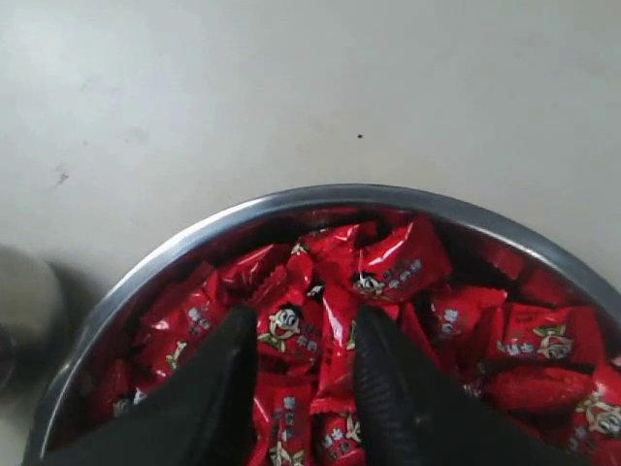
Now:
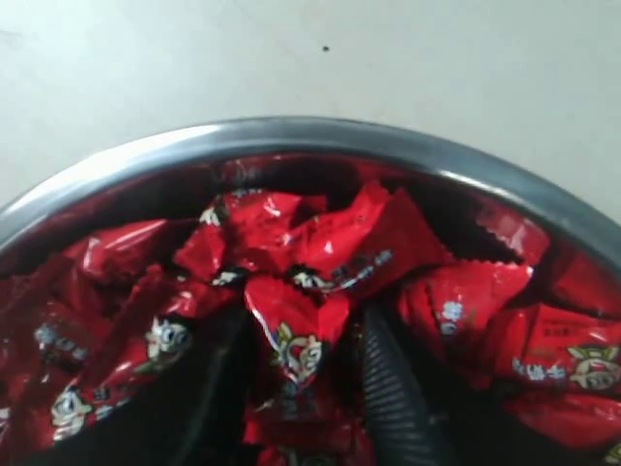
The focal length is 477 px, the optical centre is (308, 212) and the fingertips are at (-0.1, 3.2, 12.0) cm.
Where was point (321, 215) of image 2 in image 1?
[372, 240]
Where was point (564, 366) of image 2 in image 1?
[531, 343]
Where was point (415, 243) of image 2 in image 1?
[436, 256]
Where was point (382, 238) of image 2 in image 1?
[414, 250]
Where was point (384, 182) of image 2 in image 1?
[410, 220]
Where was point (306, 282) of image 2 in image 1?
[365, 284]
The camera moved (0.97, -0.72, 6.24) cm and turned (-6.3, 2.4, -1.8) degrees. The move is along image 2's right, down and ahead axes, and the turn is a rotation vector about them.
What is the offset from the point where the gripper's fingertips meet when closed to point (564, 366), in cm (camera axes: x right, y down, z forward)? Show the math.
Match in image 1: (531, 343)
Lens distortion: small
Corrected for the turn = (531, 343) rotated by (6.3, -2.4, 1.8) degrees = (499, 292)
Shift in y = 292 - 366 = -74 px
Pixels from centre = 292 - 212 = 80 px
Depth = (focal length · move down - pixels from centre · move ahead) / shift = (477 · (-0.72) - 80 · 6.24) / (-74) = (-343.44 - 499.2) / (-74) = -842.64 / (-74) = 11.4 cm
Right of the camera = (x - centre x) · depth / focal length = (564 - 308) · 11.4 / 477 = 6.1 cm
Down from the camera = (y - centre y) · depth / focal length = (366 - 212) · 11.4 / 477 = 3.7 cm
Offset = (right, down, depth) - fingertips = (6.1, 3.7, 11.4) - (-0.1, 3.2, 12.0) = (6.2, 0.5, -0.6) cm
Between the fingers? no
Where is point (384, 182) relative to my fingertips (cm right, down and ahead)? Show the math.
Match in image 1: (410, 220)
Lens distortion: small, but the shift is too small to rely on once the turn is undone
Depth by eye ≈ 10.6 cm
Right of the camera = (x - centre x) · depth / focal length = (384 - 308) · 10.6 / 477 = 1.7 cm
Down from the camera = (y - centre y) · depth / focal length = (182 - 212) · 10.6 / 477 = -0.7 cm
Offset = (right, down, depth) - fingertips = (1.7, -0.7, 10.6) - (-0.1, 3.2, 12.0) = (1.8, -3.9, -1.4) cm
Between the fingers? no
